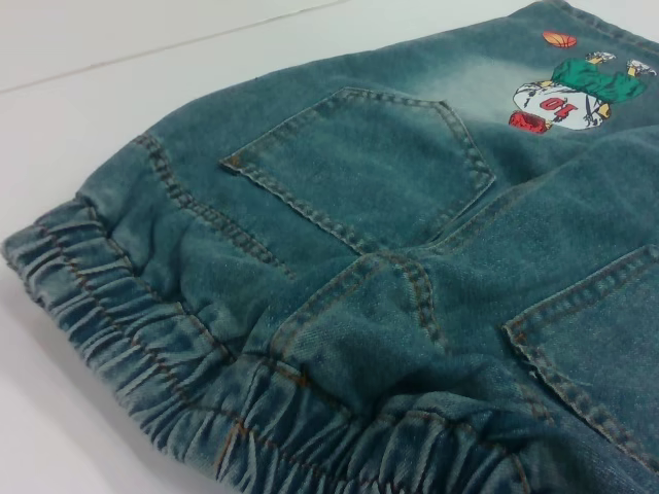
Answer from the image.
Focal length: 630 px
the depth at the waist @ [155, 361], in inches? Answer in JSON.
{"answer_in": 9.5}
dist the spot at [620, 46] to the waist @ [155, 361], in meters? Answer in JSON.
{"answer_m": 0.460}
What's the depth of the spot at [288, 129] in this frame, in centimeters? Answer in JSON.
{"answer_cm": 36.2}
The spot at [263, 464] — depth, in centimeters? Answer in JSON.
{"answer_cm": 21.6}
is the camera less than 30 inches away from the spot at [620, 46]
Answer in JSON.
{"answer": true}
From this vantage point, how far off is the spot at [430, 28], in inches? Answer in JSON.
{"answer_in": 20.2}
